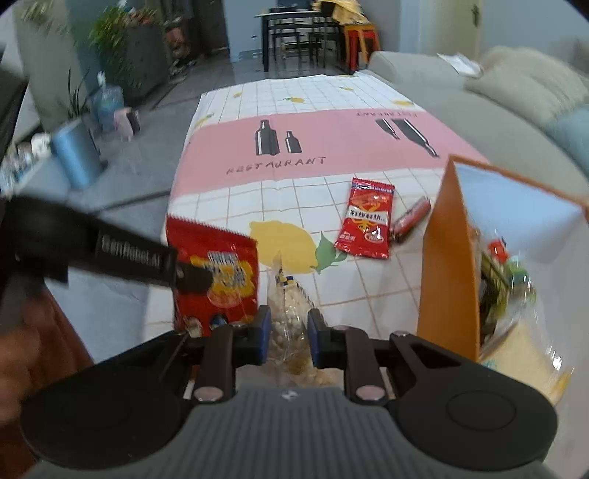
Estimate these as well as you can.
Prompt: Find the distance between the small red packet at (368,221) and the camera. Roughly is fine.
Response: 32cm.

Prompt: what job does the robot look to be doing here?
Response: packing snacks into a box

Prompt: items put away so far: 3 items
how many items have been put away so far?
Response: 3 items

Prompt: Depth estimate for pixel (163,46), please. Roughly is fine.
Response: 270cm.

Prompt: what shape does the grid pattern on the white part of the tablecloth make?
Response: the grid lines make squares.

Prompt: In terms of distance from the camera, does the orange box at (445,265) exceed the dark sausage stick at (411,219)? Return a boolean.
Response: False

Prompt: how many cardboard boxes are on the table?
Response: there's one cardboard box.

